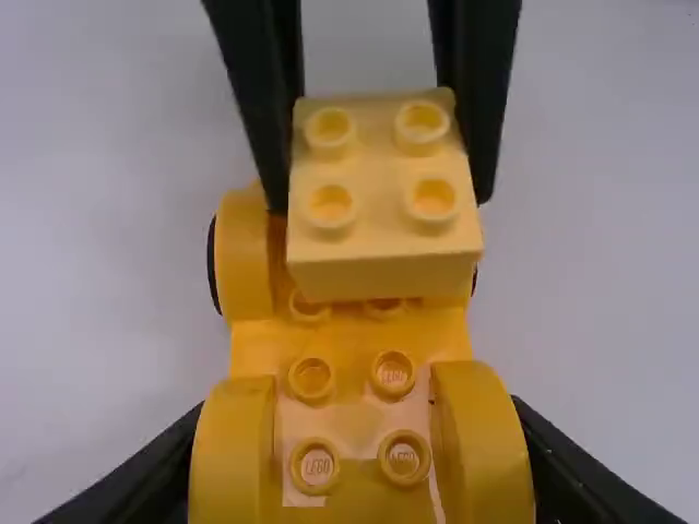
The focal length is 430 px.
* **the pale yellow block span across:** 3.2 centimetres.
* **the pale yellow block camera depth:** 7.1 centimetres.
